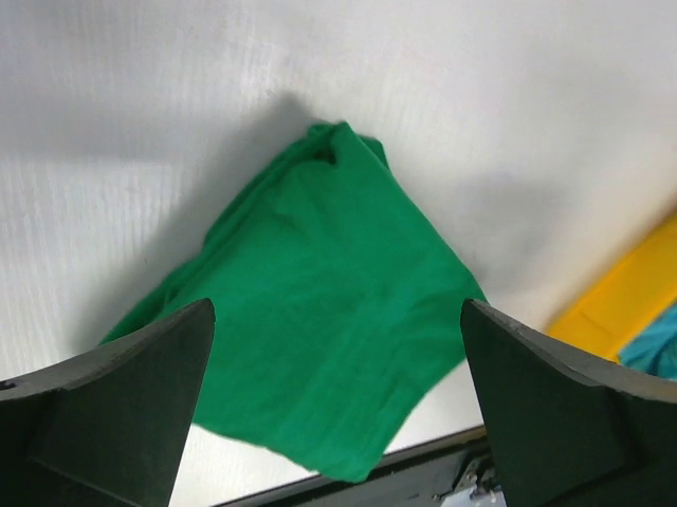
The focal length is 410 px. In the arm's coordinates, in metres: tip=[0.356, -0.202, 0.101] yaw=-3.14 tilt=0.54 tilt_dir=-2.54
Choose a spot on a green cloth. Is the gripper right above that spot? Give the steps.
Green cloth: at (336, 289)
Going straight down, the gripper lands at: (266, 216)
Gap right in the image ≈ 0.037 m
Gap up in the image ≈ -0.055 m
Image right, in the arm's axes = (cos(yaw), sin(yaw)) = (cos(-3.14), sin(-3.14)) = (-1.000, -0.002)
Image up, in the arm's axes = (-sin(yaw), cos(yaw)) = (0.002, -1.000)
Move = gap right · image right + gap up · image up = 0.037 · (-1.000, -0.002) + (-0.055) · (0.002, -1.000) = (-0.037, 0.055) m
New position = tip + move = (0.356, -0.202) + (-0.037, 0.055) = (0.319, -0.147) m
Distance to move = √((-0.037)² + 0.055²) = 0.066 m
Lined up (within 0.02 m)? 0.066 ≥ 0.02, so no
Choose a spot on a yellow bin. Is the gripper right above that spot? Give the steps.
Yellow bin: at (638, 289)
Going straight down, the gripper lands at: (266, 216)
Gap right in the image ≈ 0.364 m
Gap up in the image ≈ -0.156 m
Image right, in the arm's axes = (cos(yaw), sin(yaw)) = (cos(-3.14), sin(-3.14)) = (-1.000, -0.002)
Image up, in the arm's axes = (-sin(yaw), cos(yaw)) = (0.002, -1.000)
Move = gap right · image right + gap up · image up = 0.364 · (-1.000, -0.002) + (-0.156) · (0.002, -1.000) = (-0.364, 0.155) m
New position = tip + move = (0.356, -0.202) + (-0.364, 0.155) = (-0.008, -0.047) m
Distance to move = √((-0.364)² + 0.155²) = 0.396 m
Lined up (within 0.02 m)? 0.396 ≥ 0.02, so no
